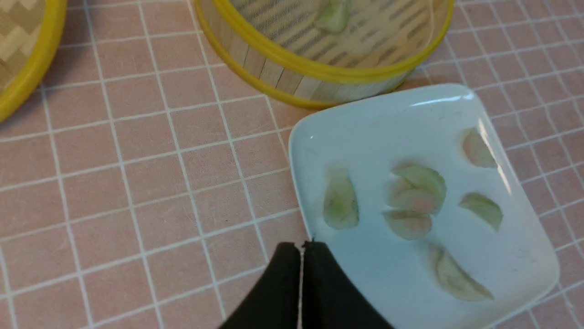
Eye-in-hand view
| point (564, 212) depth (from camera) | 461 mm |
| point (265, 199) distance from viewpoint | 376 mm |
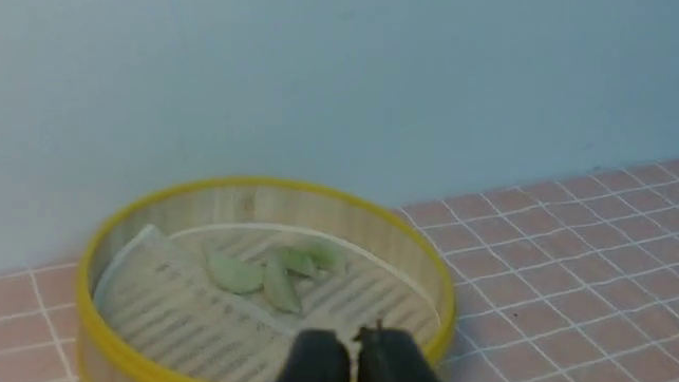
| point (94, 53) depth (from camera) | 660 mm |
| point (638, 202) distance from viewpoint | 978 mm |
